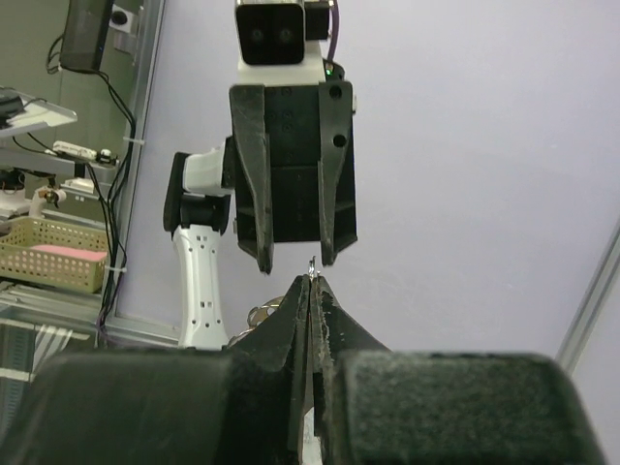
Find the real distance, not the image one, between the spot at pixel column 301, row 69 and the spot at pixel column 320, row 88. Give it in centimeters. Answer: Approximately 3.1 centimeters
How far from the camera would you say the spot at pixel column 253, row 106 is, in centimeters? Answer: Approximately 22.4 centimeters
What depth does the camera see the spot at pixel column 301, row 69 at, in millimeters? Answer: Approximately 247 millimeters
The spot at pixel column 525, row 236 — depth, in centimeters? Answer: Approximately 80.6 centimeters
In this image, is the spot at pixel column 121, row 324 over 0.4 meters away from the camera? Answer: Yes
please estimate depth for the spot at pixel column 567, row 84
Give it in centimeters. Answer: Approximately 73.8 centimeters
